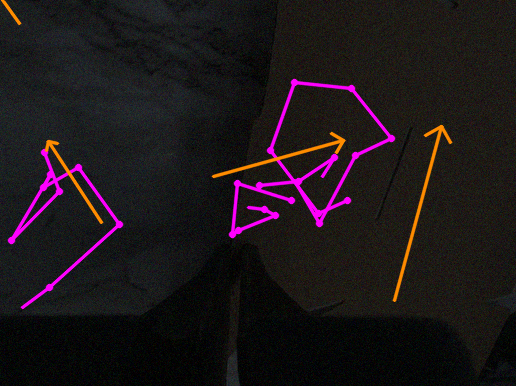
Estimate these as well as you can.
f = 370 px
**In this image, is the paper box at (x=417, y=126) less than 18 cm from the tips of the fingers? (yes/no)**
yes

